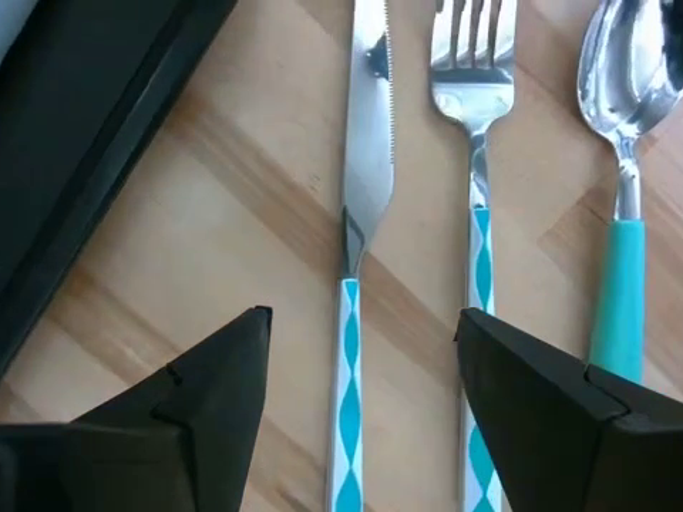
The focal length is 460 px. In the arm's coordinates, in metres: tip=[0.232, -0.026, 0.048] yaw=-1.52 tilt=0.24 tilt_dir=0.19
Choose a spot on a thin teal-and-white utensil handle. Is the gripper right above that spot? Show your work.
Thin teal-and-white utensil handle: at (481, 485)
Spot straight below the gripper: (365, 286)
Offset right in the image ≈ 0.045 m
Offset up in the image ≈ -0.077 m
Image right, in the arm's axes = (cos(yaw), sin(yaw)) = (cos(-1.52), sin(-1.52)) = (0.051, -0.999)
Image up, in the arm's axes = (-sin(yaw), cos(yaw)) = (0.999, 0.051)
Move = offset right × image right + offset up × image up = 0.045 × (0.051, -0.999) + (-0.077) × (0.999, 0.051) = (-0.075, -0.049) m
Goal = tip + move = (0.232, -0.026) + (-0.075, -0.049) = (0.157, -0.075) m
Length of the move = √((-0.075)² + (-0.049)²) = 0.090 m
Lined up (within 0.02 m)? 0.090 ≥ 0.02, so no
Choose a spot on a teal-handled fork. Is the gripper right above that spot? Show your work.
Teal-handled fork: at (471, 54)
Spot straight below the gripper: (365, 286)
Offset right in the image ≈ 0.035 m
Offset up in the image ≈ 0.081 m
Image right, in the arm's axes = (cos(yaw), sin(yaw)) = (cos(-1.52), sin(-1.52)) = (0.051, -0.999)
Image up, in the arm's axes = (-sin(yaw), cos(yaw)) = (0.999, 0.051)
Move = offset right × image right + offset up × image up = 0.035 × (0.051, -0.999) + 0.081 × (0.999, 0.051) = (0.083, -0.031) m
Goal = tip + move = (0.232, -0.026) + (0.083, -0.031) = (0.315, -0.057) m
Length of the move = √(0.083² + (-0.031)²) = 0.089 m
Lined up (within 0.02 m)? 0.089 ≥ 0.02, so no
